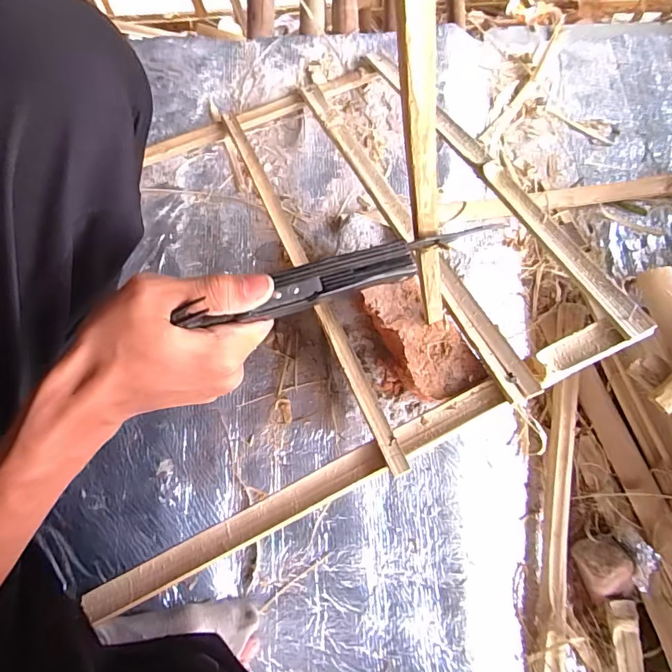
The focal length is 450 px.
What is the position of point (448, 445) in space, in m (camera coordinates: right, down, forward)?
(0.125, 0.122, 0.501)

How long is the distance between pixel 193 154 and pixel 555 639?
69.9cm

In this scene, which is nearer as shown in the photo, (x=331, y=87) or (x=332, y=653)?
(x=332, y=653)

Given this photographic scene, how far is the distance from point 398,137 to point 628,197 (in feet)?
1.039

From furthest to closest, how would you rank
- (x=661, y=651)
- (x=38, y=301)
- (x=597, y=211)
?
1. (x=597, y=211)
2. (x=661, y=651)
3. (x=38, y=301)

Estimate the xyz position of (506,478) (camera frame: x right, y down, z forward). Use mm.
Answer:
(193, 162, 509)

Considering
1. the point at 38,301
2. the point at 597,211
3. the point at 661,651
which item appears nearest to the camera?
the point at 38,301

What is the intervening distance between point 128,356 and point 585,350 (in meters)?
0.345

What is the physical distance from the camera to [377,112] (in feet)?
2.065

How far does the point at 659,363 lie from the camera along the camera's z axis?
0.453 meters

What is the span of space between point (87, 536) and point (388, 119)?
634mm

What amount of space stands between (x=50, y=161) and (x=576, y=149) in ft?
2.151

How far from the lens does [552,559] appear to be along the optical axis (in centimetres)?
47.1

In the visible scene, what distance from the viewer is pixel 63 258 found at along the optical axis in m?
0.271

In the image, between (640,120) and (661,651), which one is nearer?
(661,651)

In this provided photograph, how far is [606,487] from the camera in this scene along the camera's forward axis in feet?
1.626

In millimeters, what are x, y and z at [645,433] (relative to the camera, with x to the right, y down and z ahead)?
(348, 110, 504)

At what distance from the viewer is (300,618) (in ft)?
1.527

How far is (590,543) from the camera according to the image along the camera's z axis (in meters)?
0.489

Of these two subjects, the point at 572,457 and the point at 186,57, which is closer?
the point at 572,457

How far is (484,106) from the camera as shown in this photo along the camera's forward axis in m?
0.650

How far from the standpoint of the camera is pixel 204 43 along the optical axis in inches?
25.79

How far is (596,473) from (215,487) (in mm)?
421
